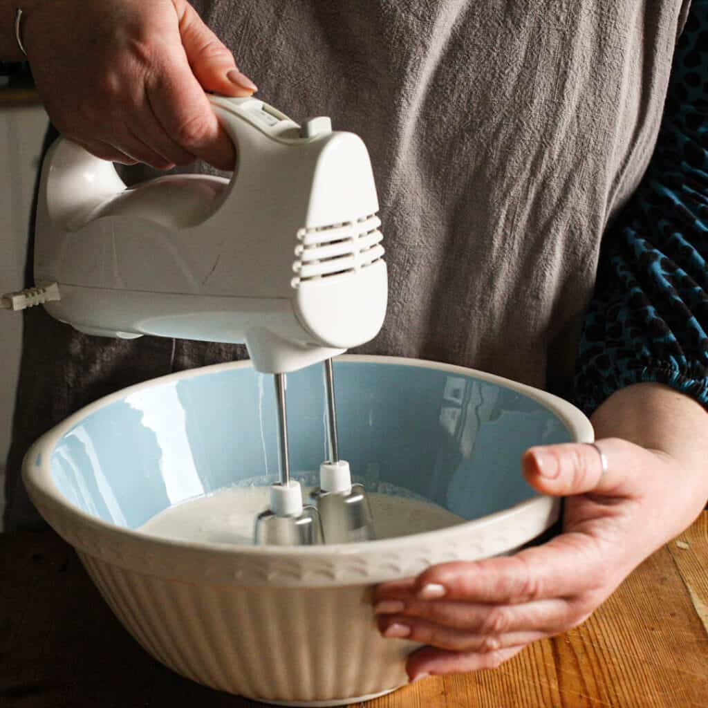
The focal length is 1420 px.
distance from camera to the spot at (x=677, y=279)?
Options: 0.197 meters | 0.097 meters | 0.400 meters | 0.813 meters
0.813 meters
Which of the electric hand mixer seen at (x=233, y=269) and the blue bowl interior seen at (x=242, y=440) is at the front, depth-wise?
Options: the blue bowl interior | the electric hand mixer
the electric hand mixer
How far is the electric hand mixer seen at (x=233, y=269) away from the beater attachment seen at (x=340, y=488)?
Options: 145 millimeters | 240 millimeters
145 millimeters
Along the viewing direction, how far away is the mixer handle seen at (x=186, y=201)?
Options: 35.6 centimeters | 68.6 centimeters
68.6 centimeters
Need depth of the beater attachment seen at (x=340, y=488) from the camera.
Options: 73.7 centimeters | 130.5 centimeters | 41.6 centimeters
73.7 centimeters
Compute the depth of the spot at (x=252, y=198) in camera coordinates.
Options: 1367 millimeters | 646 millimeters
646 millimeters
